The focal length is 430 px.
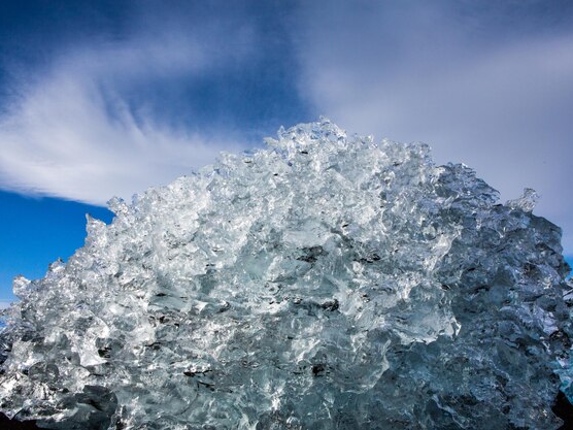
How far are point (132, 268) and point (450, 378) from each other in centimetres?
309

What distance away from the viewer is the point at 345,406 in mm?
3646

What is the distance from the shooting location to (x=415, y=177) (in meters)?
4.36

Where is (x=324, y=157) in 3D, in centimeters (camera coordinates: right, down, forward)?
(39, -59, 440)

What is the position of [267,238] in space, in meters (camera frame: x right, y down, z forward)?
(-0.17, 0.22, 3.94)

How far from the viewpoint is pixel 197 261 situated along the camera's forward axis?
3.92m

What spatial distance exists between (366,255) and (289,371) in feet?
4.02

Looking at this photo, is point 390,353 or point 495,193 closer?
point 390,353

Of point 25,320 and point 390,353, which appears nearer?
point 390,353

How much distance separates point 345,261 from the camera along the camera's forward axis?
12.8 feet

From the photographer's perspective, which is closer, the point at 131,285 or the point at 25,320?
the point at 131,285

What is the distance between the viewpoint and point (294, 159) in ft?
14.5

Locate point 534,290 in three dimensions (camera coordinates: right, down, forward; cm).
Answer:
(237, 72, 409)

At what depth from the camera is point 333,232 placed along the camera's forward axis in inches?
156

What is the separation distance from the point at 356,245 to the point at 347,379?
1.15 metres

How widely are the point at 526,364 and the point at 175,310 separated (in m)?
3.24

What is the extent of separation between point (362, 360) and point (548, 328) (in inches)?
75.2

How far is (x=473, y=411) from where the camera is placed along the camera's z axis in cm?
378

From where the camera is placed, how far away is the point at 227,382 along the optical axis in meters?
3.57

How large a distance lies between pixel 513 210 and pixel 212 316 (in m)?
3.16

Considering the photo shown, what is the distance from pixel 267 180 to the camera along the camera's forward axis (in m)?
4.27
